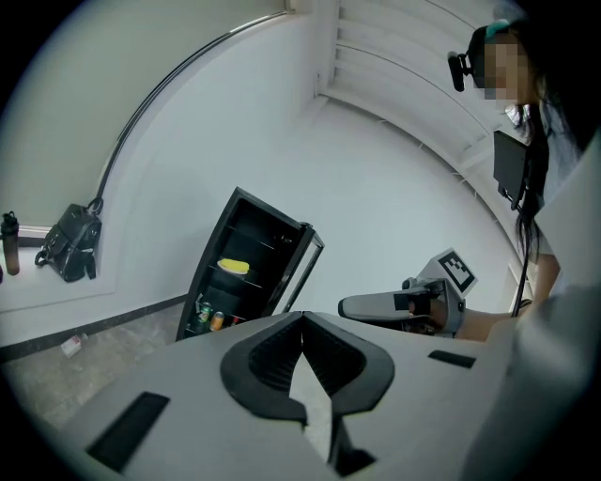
I'm trying to figure out if the spot at (263, 123) or the spot at (192, 310) is closer to the camera. Which? The spot at (263, 123) and the spot at (192, 310) differ in depth, and the closer of them is the spot at (192, 310).
Where along the depth axis is the spot at (392, 198), counting from the camera? The depth at the spot at (392, 198) is 1279 mm.
depth of the spot at (207, 184) The z-distance from the camera to the spot at (207, 184) is 798 mm.
What distance is the spot at (199, 180) from the camera at? Looking through the camera, the spot at (199, 180) is about 728 mm away.
depth of the spot at (362, 259) The z-distance from the camera to the spot at (362, 259) is 1248 mm.
please estimate depth for the spot at (243, 217) Relative to the camera, the spot at (243, 217) sits at a depth of 856 mm.
